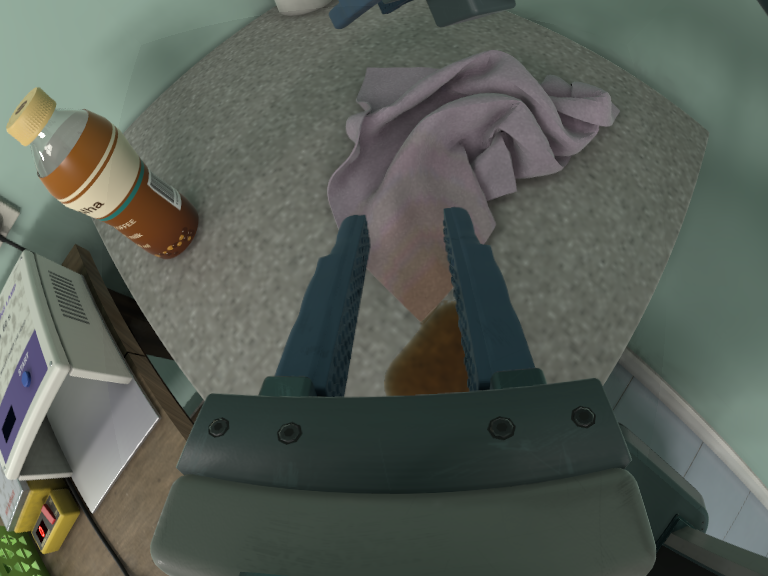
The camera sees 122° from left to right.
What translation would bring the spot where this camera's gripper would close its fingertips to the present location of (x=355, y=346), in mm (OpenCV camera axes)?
(-29, 66, 63)

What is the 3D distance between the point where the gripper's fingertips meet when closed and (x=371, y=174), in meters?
0.116

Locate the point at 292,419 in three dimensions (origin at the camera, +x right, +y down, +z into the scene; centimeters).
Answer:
(-1.7, 2.4, 6.2)

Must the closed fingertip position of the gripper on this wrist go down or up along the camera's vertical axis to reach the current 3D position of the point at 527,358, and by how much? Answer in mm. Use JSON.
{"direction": "down", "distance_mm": 45}

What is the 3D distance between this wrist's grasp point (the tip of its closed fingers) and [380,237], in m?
0.081

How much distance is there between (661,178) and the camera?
23.6 centimetres

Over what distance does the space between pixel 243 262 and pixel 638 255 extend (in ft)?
0.976

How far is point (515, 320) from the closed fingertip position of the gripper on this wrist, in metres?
0.087

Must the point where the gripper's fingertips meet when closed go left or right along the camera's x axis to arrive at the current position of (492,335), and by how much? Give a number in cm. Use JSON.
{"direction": "right", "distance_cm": 1.7}

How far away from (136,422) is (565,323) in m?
0.369

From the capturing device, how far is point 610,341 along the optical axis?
207mm

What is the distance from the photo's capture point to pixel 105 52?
25.5cm

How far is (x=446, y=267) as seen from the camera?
23.5 centimetres

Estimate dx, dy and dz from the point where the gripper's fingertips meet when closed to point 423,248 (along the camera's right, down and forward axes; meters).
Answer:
(0.016, 0.002, 0.074)

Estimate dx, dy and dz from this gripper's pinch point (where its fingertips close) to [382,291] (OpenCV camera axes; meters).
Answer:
(-0.011, 0.031, 0.071)

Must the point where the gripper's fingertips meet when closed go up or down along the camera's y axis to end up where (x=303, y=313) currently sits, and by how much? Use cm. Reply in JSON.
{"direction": "down", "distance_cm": 3.6}

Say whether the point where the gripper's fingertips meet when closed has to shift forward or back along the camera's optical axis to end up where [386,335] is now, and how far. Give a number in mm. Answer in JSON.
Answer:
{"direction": "forward", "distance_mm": 62}

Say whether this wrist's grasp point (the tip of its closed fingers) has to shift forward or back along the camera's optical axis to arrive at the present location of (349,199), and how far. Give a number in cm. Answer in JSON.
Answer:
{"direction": "forward", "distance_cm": 9.3}

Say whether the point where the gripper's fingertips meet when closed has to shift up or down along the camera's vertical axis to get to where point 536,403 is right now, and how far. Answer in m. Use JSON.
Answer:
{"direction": "down", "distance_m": 0.049}

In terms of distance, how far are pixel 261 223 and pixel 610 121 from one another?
286mm
